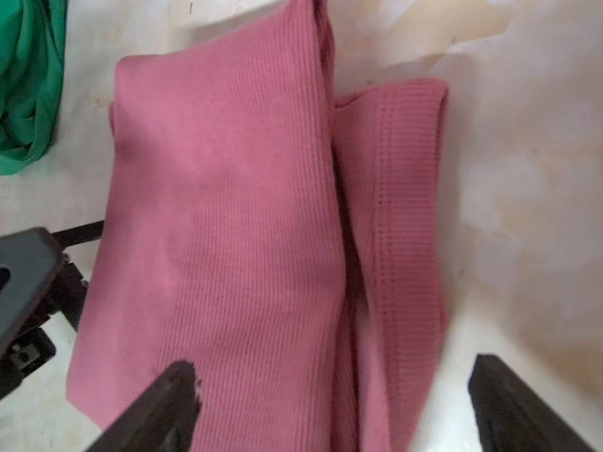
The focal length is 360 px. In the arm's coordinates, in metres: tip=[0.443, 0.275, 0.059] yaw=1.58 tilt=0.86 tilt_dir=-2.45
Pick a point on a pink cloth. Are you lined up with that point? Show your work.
Pink cloth: at (222, 286)
Spot straight below the gripper: (371, 365)
Offset right in the picture ≈ -0.055 m
Offset up in the picture ≈ 0.021 m
Picture right, in the arm's axes = (cos(yaw), sin(yaw)) = (cos(1.58), sin(1.58)) = (-0.009, 1.000)
Picture up, in the arm's axes = (-sin(yaw), cos(yaw)) = (-1.000, -0.009)
Move = offset right · picture right + offset up · picture up = -0.055 · (-0.009, 1.000) + 0.021 · (-1.000, -0.009) = (-0.021, -0.055) m
Target = tip + move = (0.443, 0.275) + (-0.021, -0.055) = (0.422, 0.220) m
Distance to move = √((-0.021)² + (-0.055)²) = 0.059 m
Lined up (within 0.02 m)? 0.059 ≥ 0.02, so no
